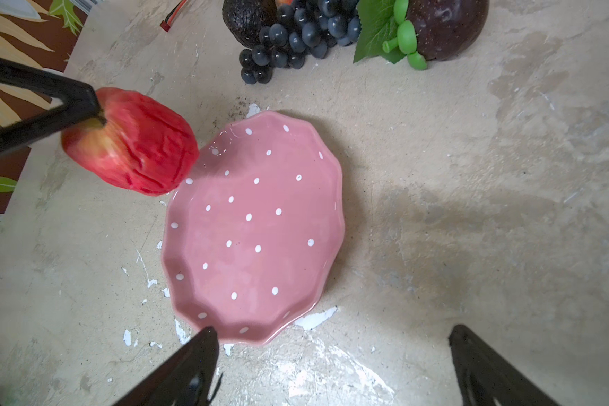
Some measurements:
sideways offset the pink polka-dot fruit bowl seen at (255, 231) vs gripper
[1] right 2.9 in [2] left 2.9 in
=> 2
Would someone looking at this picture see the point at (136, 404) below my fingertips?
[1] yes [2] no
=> 1
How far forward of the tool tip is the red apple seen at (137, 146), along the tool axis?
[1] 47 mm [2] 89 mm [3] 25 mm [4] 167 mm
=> 2
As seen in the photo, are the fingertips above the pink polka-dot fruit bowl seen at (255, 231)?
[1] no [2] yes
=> 1
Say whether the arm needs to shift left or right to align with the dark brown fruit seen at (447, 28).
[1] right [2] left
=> 1
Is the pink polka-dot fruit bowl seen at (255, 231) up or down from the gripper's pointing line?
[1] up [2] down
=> 2
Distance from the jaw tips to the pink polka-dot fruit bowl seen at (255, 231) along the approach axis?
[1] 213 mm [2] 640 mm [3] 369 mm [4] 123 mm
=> 4
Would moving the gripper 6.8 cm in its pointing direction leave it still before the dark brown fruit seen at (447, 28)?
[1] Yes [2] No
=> 1
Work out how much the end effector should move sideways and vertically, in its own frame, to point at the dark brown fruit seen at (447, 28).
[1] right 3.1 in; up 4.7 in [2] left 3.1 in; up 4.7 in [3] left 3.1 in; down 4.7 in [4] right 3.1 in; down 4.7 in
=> 1
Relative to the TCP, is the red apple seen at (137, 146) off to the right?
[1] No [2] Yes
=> 1
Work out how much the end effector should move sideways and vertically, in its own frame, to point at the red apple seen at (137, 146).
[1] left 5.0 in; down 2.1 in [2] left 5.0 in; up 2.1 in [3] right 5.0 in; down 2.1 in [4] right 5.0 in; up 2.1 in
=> 2
